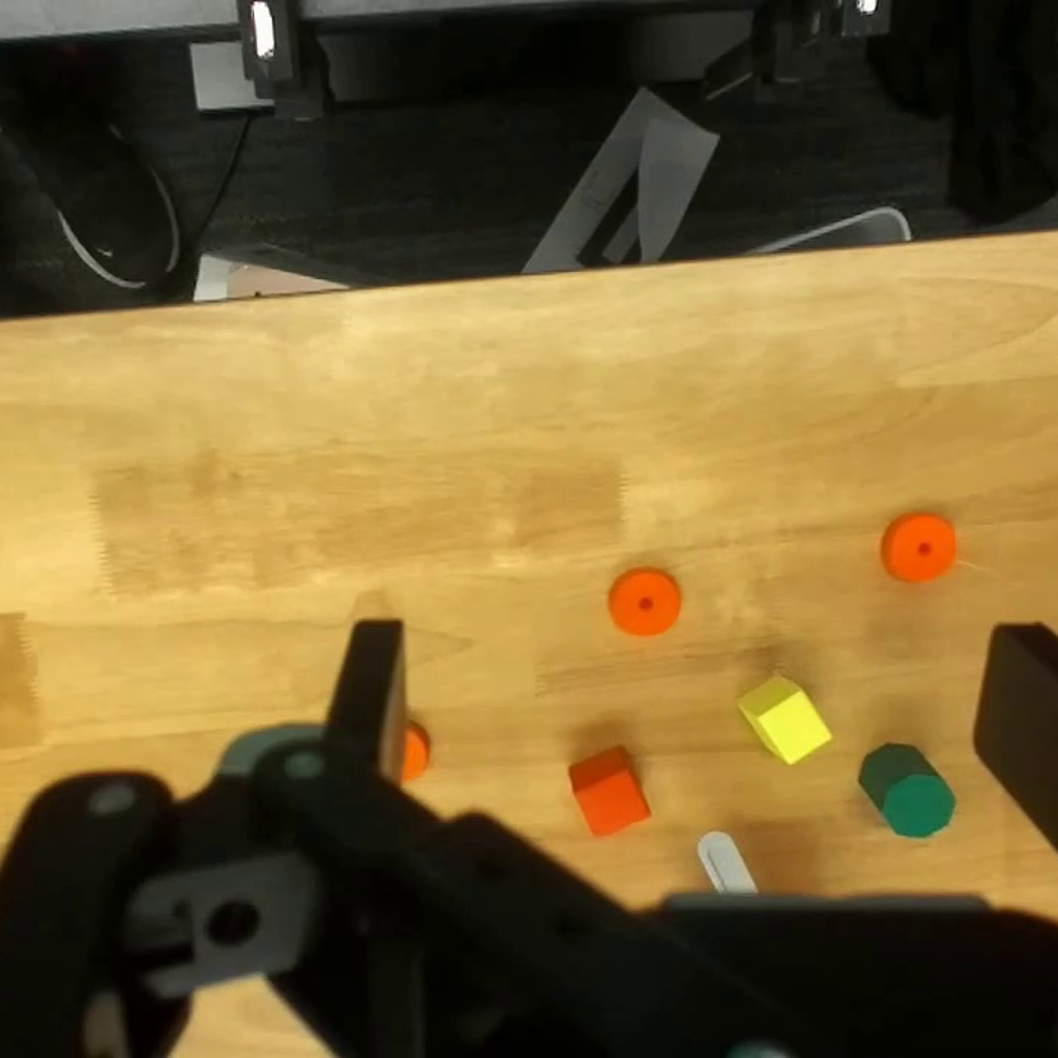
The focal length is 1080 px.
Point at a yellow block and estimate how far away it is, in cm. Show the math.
Pixel: (786, 720)
Opposite edges: (760, 683), (807, 754)
Span in pixels = sqrt((807 - 760)^2 + (754 - 683)^2) = 85 px
Actual span ≈ 4.4 cm
Depth = focal length * actual span / span in pixels = 1080 * 4.4 / 85 = 55.9 cm
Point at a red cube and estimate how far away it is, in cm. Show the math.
Pixel: (610, 795)
Opposite edges: (595, 754), (622, 830)
Span in pixels = sqrt((622 - 595)^2 + (830 - 754)^2) = 81 px
Actual span ≈ 4.2 cm
Depth = focal length * actual span / span in pixels = 1080 * 4.2 / 81 = 56.0 cm
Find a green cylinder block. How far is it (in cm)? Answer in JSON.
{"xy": [910, 795], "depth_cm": 57.0}
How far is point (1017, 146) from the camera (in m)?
1.20
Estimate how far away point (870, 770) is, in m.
0.60
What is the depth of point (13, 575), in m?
0.56
